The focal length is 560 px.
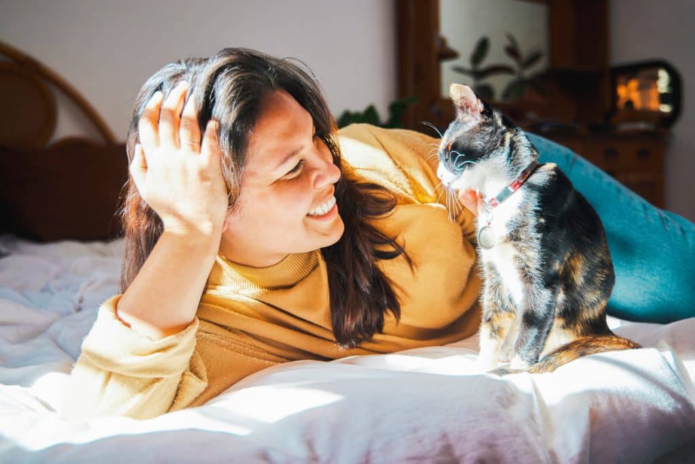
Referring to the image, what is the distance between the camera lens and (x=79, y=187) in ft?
6.41

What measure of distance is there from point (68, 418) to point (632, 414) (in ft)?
1.87

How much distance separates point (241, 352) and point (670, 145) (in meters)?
3.47

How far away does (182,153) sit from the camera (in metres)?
0.61

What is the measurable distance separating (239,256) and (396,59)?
2.38 m

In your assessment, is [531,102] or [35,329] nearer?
[35,329]

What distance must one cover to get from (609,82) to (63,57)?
3.12 meters

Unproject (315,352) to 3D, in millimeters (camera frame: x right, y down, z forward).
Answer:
(-46, 174, 811)

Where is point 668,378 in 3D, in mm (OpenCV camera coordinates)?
(303, 138, 530)

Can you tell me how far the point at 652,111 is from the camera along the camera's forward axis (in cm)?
344

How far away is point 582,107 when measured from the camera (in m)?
3.66

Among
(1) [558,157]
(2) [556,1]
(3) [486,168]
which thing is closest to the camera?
(3) [486,168]

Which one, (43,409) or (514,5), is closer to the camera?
(43,409)

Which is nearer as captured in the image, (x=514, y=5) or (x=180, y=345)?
(x=180, y=345)

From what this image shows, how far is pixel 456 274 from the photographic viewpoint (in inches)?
31.8

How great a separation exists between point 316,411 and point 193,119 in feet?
1.10

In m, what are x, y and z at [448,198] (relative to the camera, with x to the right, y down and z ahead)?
(0.14, -0.05, 0.75)

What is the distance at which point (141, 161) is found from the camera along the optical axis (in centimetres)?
64

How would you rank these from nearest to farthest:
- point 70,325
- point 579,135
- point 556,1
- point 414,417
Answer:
point 414,417 < point 70,325 < point 579,135 < point 556,1

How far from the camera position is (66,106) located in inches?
91.6

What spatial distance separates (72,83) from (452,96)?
2.13 m

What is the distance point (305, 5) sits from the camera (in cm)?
267

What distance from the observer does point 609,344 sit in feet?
1.90
